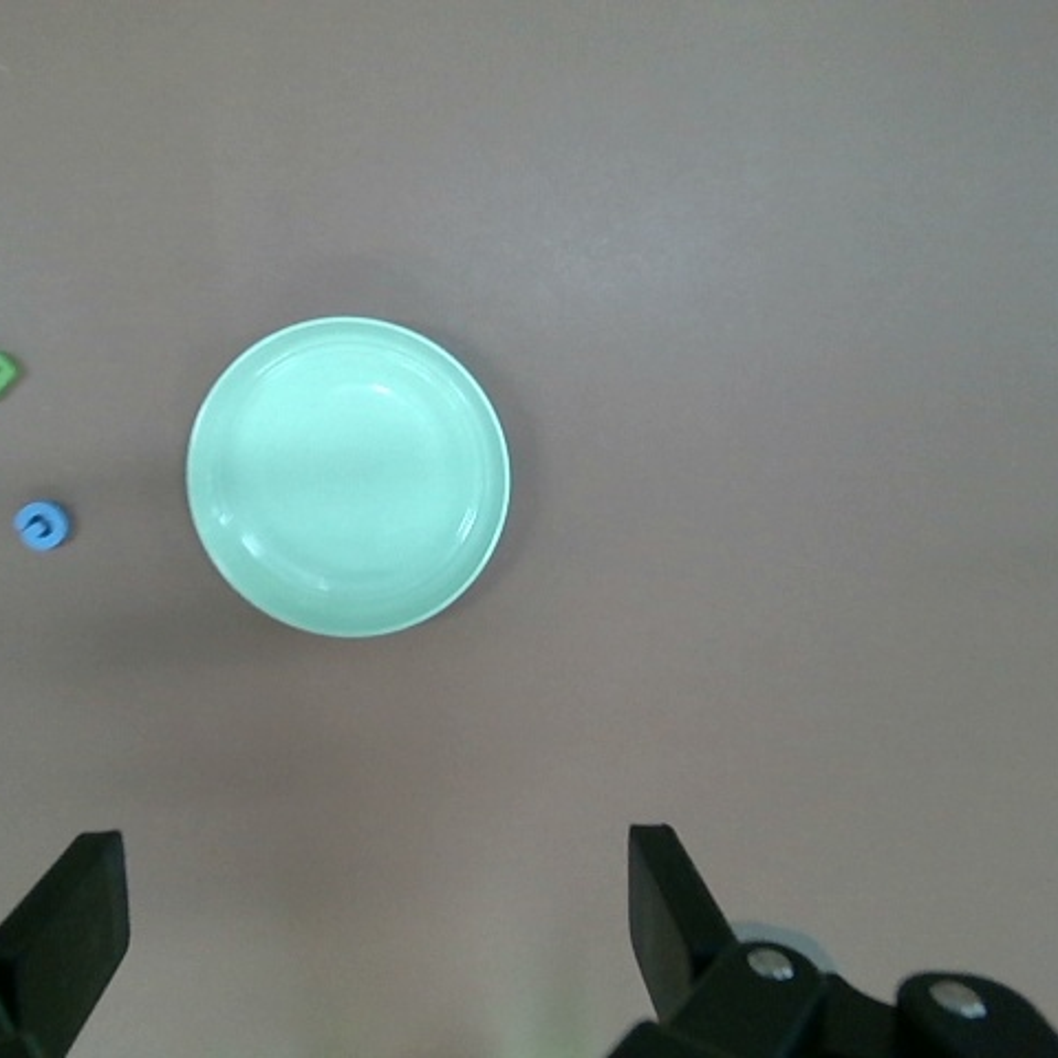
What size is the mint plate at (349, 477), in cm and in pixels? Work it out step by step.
Physical size ≈ 19.9 cm
Edges: (186, 478), (510, 478)
Size in pixels = 510 − 186 = 324 px
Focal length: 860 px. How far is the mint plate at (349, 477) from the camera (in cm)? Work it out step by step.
Depth = focal length × physical size / size in pixels = 860 × 19.9 / 324 = 52.8 cm
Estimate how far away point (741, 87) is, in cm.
49.4
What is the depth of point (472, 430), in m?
0.534
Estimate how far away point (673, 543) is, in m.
0.553
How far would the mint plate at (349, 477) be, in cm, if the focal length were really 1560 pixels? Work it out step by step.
Depth = focal length × physical size / size in pixels = 1560 × 19.9 / 324 = 95.8 cm
